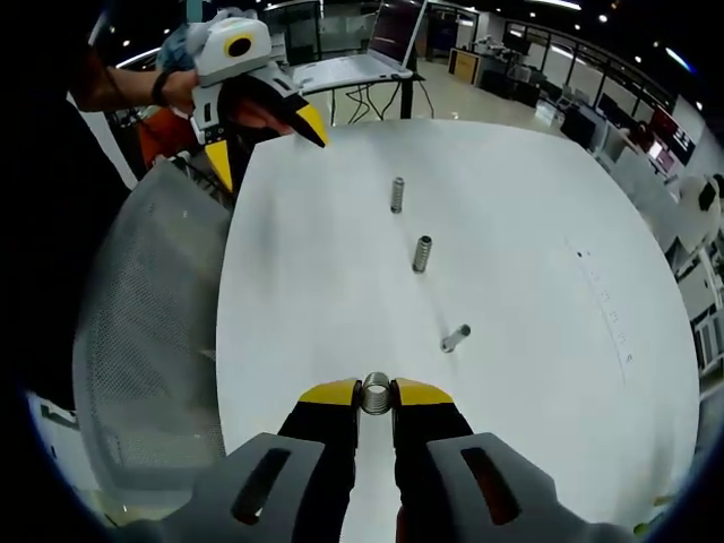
Could you check which is nearer to the camera, pixel (210, 125) or pixel (529, 132)?
Pixel (210, 125).
As seen in the photo, which lies farther from the camera: pixel (360, 127) or pixel (342, 255)?
Pixel (360, 127).
Does pixel (561, 376) appear closer to the camera than pixel (195, 244) in this picture?
Yes.
